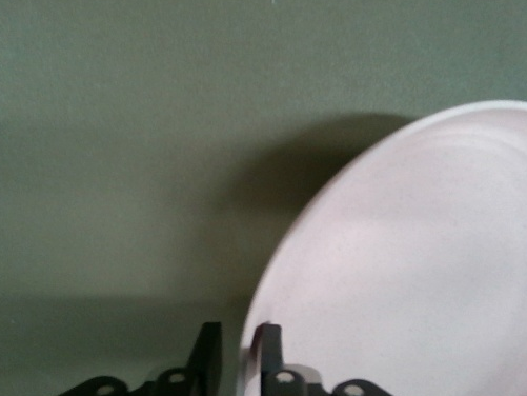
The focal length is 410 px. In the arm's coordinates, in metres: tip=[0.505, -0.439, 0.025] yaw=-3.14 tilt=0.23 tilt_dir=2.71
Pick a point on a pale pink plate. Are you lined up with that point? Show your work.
Pale pink plate: at (434, 276)
Spot straight below the gripper: (238, 364)
Error right in the image: about 0.100 m
Error up in the image: about 0.022 m
Image right, in the arm's axes = (cos(yaw), sin(yaw)) = (cos(-3.14), sin(-3.14)) = (-1.000, -0.002)
Image up, in the arm's axes = (-sin(yaw), cos(yaw)) = (0.002, -1.000)
Move = error right * image right + error up * image up = 0.100 * (-1.000, -0.002) + 0.022 * (0.002, -1.000) = (-0.100, -0.022) m
Goal = tip + move = (0.505, -0.439) + (-0.100, -0.022) = (0.405, -0.461) m
Length of the move = sqrt((-0.100)^2 + (-0.022)^2) = 0.102 m
Lined up (within 0.02 m)? 0.102 >= 0.02, so no
